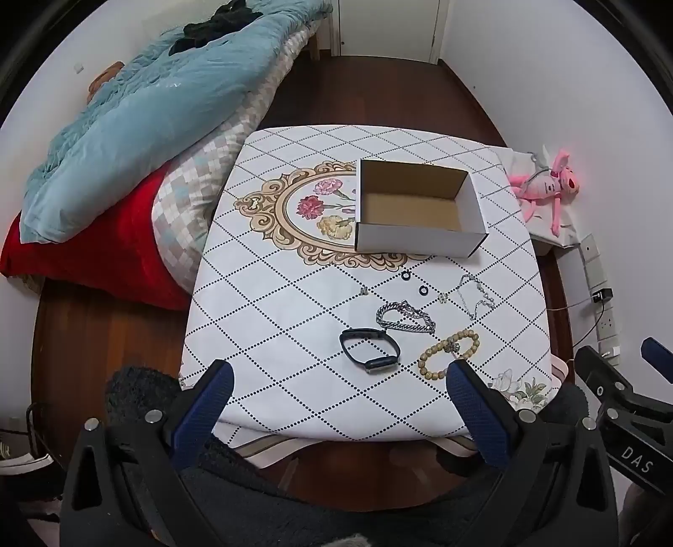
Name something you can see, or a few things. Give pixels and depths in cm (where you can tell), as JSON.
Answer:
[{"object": "thin silver necklace", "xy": [478, 294]}, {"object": "wooden bead bracelet", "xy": [449, 354]}, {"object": "black fitness band", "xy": [370, 350]}, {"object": "blue quilt", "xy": [138, 105]}, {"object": "table", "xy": [294, 337], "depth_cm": 32.1}, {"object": "open white cardboard box", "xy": [420, 213], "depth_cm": 38.2}]

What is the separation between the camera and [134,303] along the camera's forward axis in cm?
80.4

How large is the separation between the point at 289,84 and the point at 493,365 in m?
1.853

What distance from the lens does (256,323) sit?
1.073 feet

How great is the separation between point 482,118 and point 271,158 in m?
1.432

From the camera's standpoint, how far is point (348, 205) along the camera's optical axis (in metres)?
0.392

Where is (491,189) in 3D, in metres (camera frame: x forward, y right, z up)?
(0.408, 0.294, 0.185)

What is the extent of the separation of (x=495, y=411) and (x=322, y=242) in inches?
12.88

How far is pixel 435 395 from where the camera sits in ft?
0.948

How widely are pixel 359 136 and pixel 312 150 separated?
10.2 cm

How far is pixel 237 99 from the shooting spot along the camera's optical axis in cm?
46.2

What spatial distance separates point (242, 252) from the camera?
14.44 inches

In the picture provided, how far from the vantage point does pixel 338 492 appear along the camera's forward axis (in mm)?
573

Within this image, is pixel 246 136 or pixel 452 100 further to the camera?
pixel 452 100

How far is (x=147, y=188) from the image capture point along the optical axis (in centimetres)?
35.7

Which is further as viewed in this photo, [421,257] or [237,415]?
[421,257]

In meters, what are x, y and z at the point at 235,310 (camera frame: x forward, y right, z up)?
(0.334, -0.142, -0.034)

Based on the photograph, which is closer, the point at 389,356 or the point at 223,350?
the point at 389,356
